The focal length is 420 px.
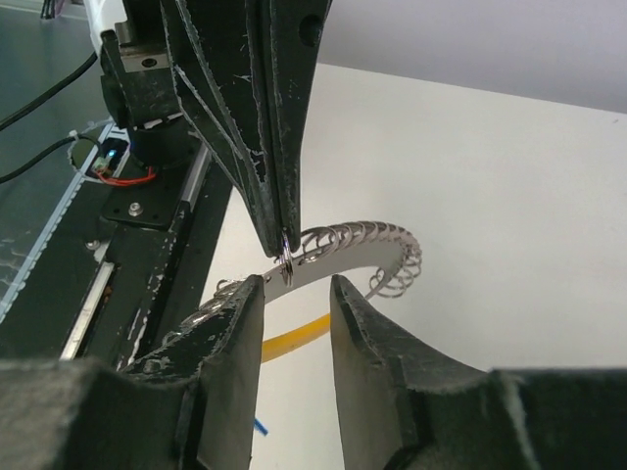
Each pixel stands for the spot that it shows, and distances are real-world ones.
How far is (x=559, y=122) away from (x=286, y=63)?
2.021 ft

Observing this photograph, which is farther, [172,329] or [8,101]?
[8,101]

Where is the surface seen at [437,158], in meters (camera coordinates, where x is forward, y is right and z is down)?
(0.539, 0.157, -0.098)

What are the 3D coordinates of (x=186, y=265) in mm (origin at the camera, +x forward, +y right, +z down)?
(414, -126, 31)

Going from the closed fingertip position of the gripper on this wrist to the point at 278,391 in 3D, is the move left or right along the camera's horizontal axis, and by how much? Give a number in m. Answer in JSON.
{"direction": "left", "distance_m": 0.023}

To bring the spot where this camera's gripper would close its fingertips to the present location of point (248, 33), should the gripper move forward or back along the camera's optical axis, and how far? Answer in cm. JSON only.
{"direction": "back", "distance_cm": 2.8}

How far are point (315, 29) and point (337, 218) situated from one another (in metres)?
0.338

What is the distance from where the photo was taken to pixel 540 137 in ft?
1.930

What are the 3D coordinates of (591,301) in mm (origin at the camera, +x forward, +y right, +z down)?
(440, 287, 68)

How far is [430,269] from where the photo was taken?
0.439m

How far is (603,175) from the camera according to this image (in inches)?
21.92

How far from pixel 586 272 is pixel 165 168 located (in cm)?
47.0

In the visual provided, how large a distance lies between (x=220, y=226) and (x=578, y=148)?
19.50 inches

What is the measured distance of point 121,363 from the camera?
343 mm

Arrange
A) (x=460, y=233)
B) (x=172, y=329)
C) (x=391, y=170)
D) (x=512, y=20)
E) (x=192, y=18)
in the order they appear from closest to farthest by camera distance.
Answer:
(x=192, y=18)
(x=172, y=329)
(x=460, y=233)
(x=391, y=170)
(x=512, y=20)

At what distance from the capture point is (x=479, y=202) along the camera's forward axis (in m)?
0.502

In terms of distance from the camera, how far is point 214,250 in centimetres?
42.7

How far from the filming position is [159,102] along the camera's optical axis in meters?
0.367

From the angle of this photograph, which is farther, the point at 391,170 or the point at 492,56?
the point at 492,56

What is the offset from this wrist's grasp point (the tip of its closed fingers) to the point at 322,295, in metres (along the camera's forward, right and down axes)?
(0.257, 0.015, 0.041)

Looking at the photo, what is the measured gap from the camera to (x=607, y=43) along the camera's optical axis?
0.634 metres

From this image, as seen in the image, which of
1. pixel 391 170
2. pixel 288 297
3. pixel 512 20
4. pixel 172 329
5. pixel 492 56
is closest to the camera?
pixel 172 329

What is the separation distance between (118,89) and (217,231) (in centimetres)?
16.3

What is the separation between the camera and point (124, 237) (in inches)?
16.16

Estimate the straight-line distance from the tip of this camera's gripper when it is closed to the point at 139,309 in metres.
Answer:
0.273

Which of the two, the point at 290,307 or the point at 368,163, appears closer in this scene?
the point at 290,307

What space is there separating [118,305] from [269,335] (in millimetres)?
139
